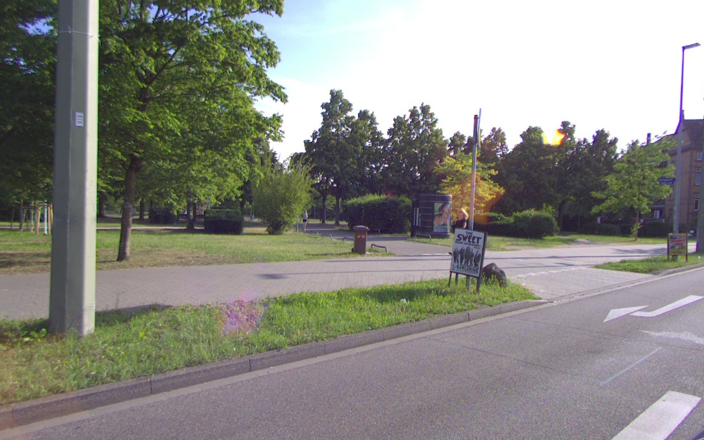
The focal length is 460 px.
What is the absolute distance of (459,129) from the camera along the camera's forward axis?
53.8 metres

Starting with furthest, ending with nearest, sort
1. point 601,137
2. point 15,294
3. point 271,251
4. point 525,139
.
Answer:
point 601,137, point 525,139, point 271,251, point 15,294

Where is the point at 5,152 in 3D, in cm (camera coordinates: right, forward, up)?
(-690, 873, 129)

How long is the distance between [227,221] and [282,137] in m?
13.9

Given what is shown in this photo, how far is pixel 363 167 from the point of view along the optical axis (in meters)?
49.1

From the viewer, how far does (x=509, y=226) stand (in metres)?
39.4

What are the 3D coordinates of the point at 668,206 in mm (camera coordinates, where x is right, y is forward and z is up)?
(52603, 80461, 2190)

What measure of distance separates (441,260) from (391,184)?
3859 centimetres

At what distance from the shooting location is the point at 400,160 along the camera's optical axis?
169 feet

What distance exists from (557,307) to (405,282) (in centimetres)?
276

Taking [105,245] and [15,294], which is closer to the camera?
[15,294]

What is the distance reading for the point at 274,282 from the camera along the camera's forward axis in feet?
28.4

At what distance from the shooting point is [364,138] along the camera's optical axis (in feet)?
164

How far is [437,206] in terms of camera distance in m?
27.7

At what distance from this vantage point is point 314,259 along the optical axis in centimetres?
1269

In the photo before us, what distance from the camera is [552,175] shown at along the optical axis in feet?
178

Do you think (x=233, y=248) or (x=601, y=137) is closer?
(x=233, y=248)

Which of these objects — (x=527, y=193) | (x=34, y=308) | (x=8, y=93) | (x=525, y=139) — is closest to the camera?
(x=34, y=308)

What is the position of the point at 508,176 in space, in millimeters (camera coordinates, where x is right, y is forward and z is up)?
(17757, 53780, 4749)

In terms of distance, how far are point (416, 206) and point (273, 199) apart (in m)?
8.94

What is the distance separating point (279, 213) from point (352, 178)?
21.5 metres

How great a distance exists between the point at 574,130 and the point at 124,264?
5752 cm

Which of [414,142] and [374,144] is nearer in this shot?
[414,142]
